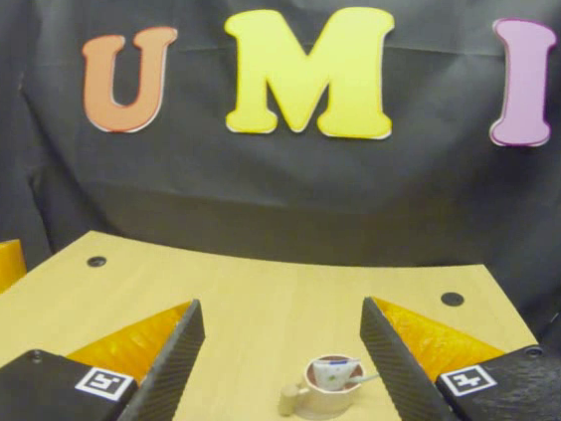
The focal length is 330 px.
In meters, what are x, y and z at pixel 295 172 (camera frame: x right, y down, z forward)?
(0.034, -0.094, 0.702)

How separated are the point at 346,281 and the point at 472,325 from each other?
0.996 ft

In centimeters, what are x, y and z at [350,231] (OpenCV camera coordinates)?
(15.8, 5.6, 71.7)

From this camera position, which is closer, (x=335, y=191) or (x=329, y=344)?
(x=329, y=344)

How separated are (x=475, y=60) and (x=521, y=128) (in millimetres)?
193

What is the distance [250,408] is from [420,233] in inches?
21.37

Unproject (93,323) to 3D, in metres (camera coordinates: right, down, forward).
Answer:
(-0.363, 0.268, 0.517)

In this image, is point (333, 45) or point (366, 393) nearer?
point (366, 393)

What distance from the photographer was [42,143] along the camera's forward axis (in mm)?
815

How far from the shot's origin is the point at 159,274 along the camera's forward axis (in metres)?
0.700

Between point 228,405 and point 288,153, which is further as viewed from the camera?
point 288,153

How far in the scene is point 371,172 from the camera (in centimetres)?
65.8

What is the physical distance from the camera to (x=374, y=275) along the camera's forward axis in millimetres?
711

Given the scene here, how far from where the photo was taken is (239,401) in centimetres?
40.1

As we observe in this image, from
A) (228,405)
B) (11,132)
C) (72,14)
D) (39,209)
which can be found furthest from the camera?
(39,209)

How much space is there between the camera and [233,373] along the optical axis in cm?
45.5

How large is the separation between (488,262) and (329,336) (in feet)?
1.544

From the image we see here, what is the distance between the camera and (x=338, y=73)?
600 millimetres

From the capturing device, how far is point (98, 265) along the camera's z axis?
0.705m

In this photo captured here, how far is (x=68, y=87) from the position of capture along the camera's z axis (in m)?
0.729

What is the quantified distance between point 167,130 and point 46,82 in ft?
1.569

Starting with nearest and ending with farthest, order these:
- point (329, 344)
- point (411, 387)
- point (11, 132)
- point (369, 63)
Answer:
1. point (411, 387)
2. point (329, 344)
3. point (369, 63)
4. point (11, 132)

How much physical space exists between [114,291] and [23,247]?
56.7 centimetres
